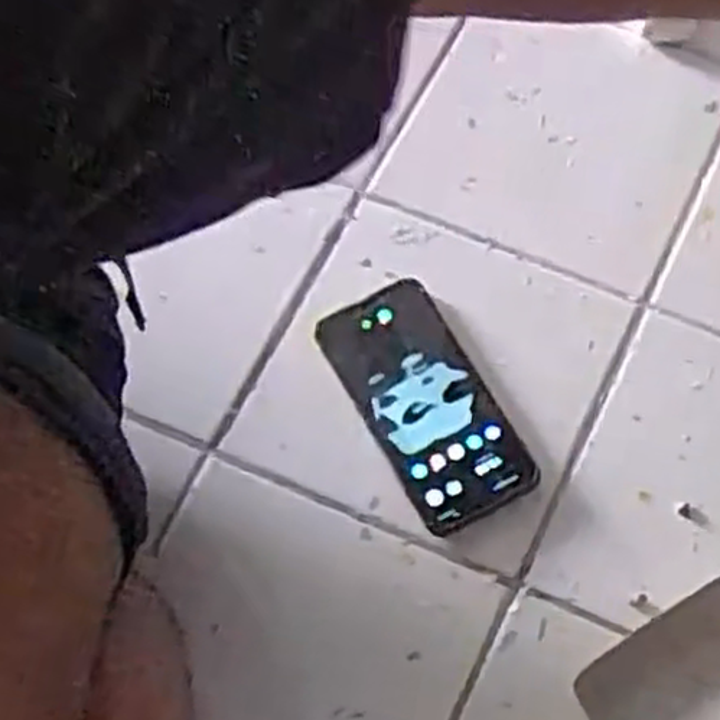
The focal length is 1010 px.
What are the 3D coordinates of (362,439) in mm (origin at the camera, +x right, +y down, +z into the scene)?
(2, 48, 614)

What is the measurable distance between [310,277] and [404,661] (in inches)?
10.12

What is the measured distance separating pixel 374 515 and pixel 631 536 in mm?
152

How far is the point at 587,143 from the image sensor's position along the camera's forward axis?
0.70 m

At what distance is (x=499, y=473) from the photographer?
1.931 feet

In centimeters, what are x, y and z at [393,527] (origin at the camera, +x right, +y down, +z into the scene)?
(1.9, 9.9, 59.2)

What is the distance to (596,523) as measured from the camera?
57.6cm

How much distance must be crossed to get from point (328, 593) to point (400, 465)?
8.7cm

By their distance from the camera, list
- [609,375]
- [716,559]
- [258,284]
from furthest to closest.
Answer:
[258,284]
[609,375]
[716,559]

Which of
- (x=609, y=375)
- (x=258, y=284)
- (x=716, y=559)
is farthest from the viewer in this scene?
(x=258, y=284)

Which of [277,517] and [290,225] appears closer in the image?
[277,517]

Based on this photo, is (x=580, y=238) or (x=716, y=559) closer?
(x=716, y=559)

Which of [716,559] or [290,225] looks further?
[290,225]

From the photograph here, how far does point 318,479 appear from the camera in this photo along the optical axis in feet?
2.01

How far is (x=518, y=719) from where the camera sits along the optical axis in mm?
533

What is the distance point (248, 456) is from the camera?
0.63 meters

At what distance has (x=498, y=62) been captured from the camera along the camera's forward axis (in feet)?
2.44

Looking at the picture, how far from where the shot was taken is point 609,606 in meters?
0.55

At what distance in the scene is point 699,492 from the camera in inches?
22.65

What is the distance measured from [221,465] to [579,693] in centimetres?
25.5

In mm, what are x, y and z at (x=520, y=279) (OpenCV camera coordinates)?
(104, -52, 657)

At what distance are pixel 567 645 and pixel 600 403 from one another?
0.494 ft

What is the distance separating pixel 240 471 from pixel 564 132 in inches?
12.48
